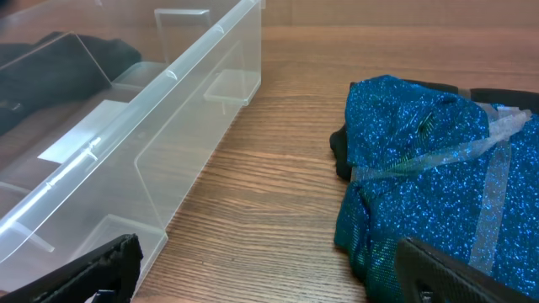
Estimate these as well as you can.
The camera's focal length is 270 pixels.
Q: How far ahead of the fingertips, along the approach axis, is the sparkly garment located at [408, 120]? I need it in cm. No need to be exact. Number only.
A: 13
Q: Which way should I jog the tool to line it up with the sparkly garment, left or right?
A: right
